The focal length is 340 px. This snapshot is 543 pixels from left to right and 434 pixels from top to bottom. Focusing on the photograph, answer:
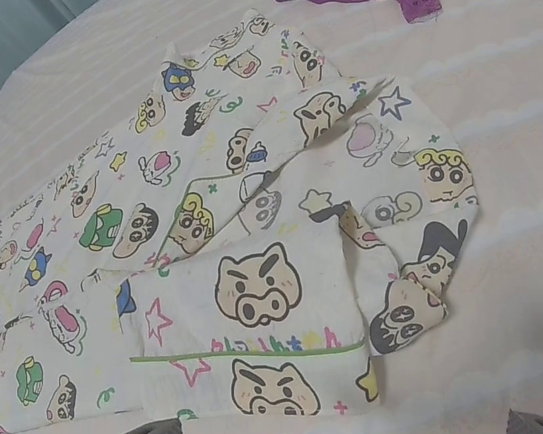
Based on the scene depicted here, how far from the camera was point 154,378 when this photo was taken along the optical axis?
7.86 inches

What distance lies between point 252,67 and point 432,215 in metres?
0.249

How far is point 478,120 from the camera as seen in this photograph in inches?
8.32

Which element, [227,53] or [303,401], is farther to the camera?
[227,53]

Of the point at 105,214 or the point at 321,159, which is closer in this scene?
the point at 321,159

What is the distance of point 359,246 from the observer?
0.167m

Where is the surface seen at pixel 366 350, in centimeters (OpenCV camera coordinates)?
(4.3, 6.2, 14.9)

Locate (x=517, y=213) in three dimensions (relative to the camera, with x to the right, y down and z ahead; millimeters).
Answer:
(142, -5, 168)

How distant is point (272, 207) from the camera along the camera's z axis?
252 millimetres

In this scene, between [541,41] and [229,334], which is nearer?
[229,334]

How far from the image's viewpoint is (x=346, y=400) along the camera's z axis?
0.500 ft

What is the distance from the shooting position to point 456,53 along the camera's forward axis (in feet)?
0.832

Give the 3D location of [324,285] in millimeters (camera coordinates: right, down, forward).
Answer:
(25, 32, 157)

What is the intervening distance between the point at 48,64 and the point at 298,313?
114.3 cm

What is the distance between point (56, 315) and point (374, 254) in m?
0.286

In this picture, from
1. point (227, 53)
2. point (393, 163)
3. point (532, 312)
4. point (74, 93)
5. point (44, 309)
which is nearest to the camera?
point (532, 312)

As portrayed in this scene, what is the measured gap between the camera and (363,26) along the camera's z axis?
32.5 centimetres

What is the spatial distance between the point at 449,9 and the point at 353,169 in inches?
8.59

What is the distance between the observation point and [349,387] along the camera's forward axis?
150 millimetres

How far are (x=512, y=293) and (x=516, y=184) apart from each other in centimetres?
7.1

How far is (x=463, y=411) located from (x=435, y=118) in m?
0.184

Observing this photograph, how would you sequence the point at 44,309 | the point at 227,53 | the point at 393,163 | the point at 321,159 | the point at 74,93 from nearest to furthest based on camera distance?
the point at 393,163 < the point at 321,159 < the point at 44,309 < the point at 227,53 < the point at 74,93

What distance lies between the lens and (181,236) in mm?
267
